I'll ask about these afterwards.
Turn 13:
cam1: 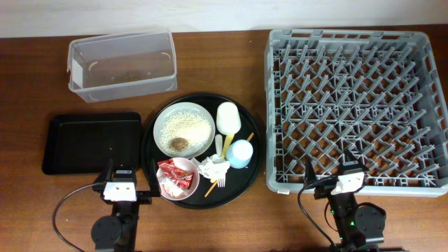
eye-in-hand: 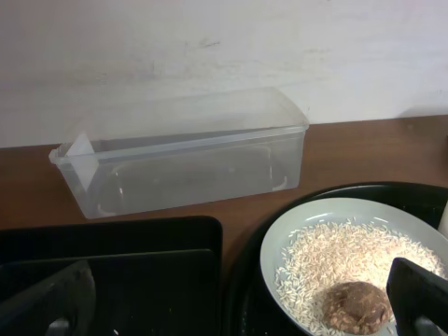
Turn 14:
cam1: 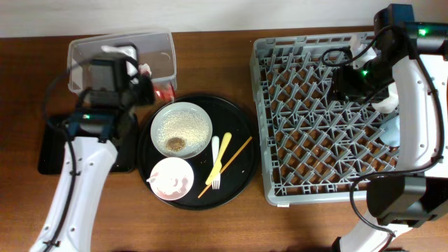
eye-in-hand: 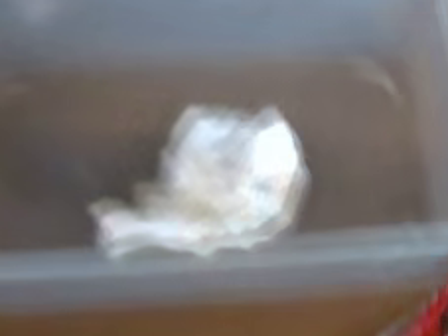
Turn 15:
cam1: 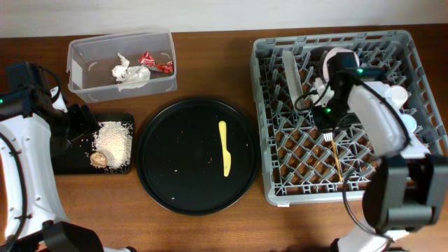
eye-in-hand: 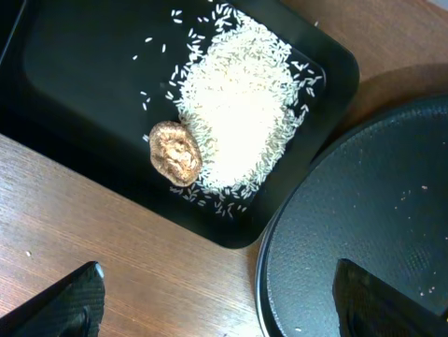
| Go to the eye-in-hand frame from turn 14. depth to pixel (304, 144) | 381 millimeters |
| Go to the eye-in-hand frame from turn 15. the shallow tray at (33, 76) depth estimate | 249 millimeters |
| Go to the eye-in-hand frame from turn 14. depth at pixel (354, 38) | 397 millimeters |
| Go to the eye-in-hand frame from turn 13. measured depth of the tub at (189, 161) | 365 millimeters |
